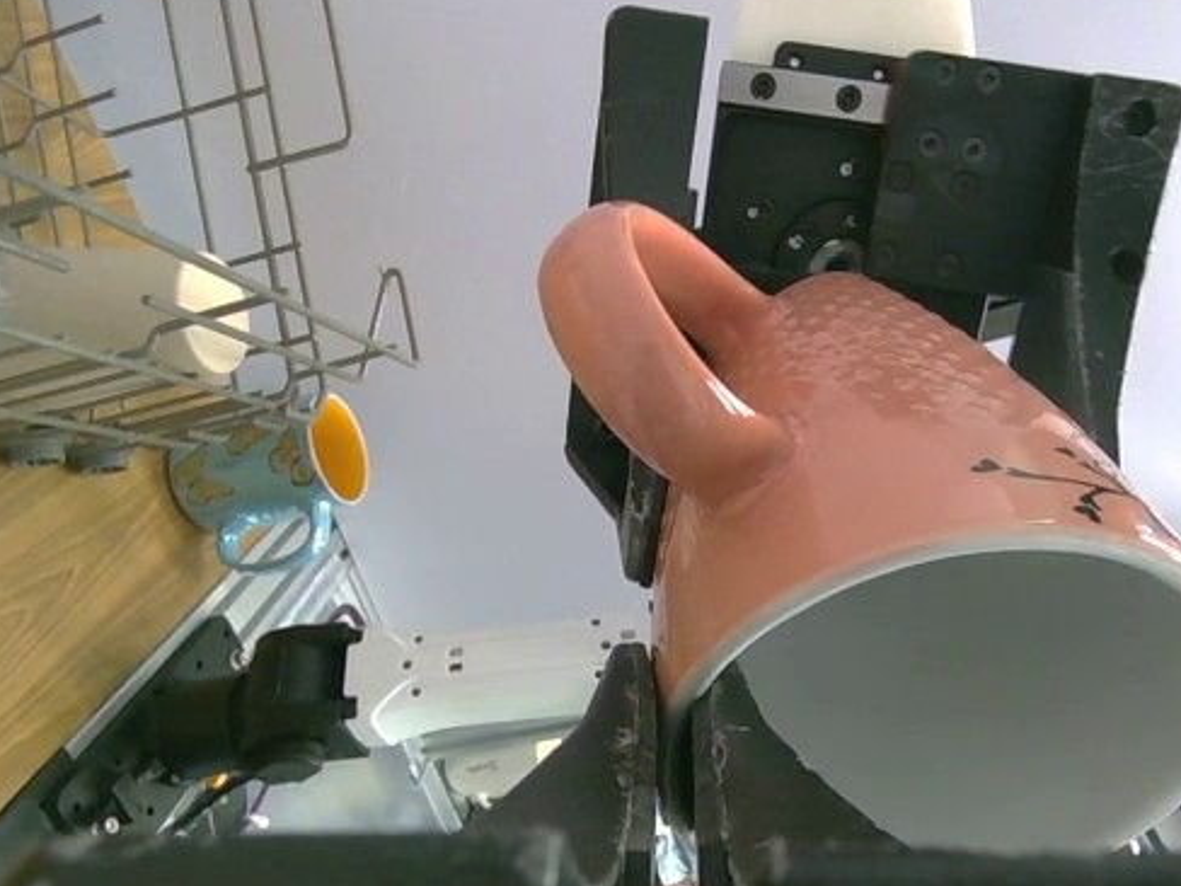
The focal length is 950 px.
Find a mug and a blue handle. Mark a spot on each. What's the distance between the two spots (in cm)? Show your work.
Mug: pixel (260, 478), depth ≈ 66.3 cm
Blue handle: pixel (320, 514), depth ≈ 67.4 cm
Offset across the image ≈ 4.6 cm
Depth offset = 67.4 - 66.3 = 1.1 cm
Straight-line distance = sqrt(offset across the image^2 + depth offset^2) = sqrt(4.6^2 + 1.1^2) = 4.7 cm
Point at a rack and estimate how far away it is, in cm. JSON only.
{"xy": [3, 71], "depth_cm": 55.1}
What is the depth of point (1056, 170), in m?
0.213
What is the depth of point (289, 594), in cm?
79.1
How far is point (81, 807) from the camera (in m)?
0.526
